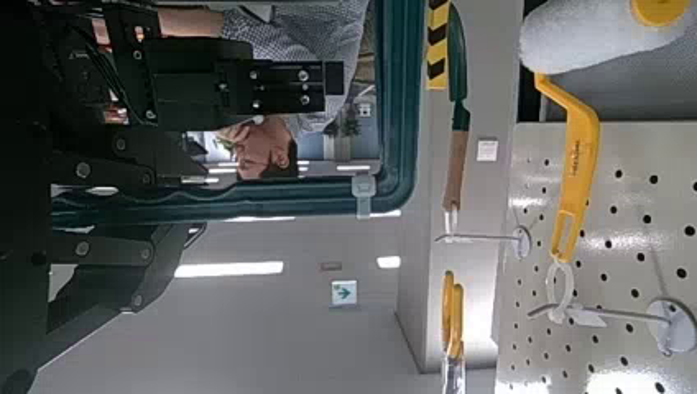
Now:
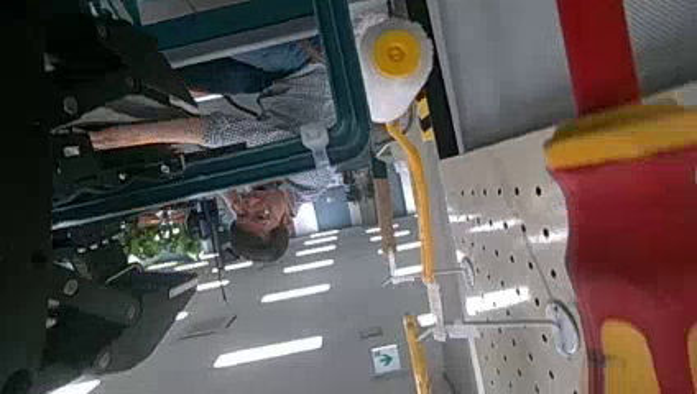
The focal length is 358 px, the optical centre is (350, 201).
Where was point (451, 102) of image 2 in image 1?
hidden
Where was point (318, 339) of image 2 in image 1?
[278, 264]
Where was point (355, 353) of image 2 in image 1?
[315, 283]
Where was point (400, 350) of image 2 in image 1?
[358, 286]
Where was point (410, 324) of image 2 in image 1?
[457, 285]
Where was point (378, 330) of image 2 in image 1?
[339, 265]
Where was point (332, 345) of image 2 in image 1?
[292, 272]
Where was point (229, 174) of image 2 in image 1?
moved
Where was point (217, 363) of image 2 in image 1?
[176, 274]
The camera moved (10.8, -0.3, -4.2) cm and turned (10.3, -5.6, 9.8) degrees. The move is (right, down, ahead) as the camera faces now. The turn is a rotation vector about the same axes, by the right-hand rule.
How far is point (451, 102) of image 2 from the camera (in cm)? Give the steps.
Match in image 1: hidden, so can't triangulate
Estimated depth ≈ 44.9 cm
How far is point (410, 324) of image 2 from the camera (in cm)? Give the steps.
Match in image 1: (457, 285)
Lens distortion: small
Corrected for the turn = (457, 285) rotated by (-10.3, 5.6, -9.8) degrees = (524, 336)
Shift in x = 524 - 410 = 114 px
Pixels from centre = 524 - 350 = 174 px
Depth = (focal length × move right - pixels from centre × move ahead) / shift = (358 × 10.8 - 174 × (-4.2)) / 114 = (3866.4 - (-730.8)) / 114 = 4597.2 / 114 = 40.3 cm
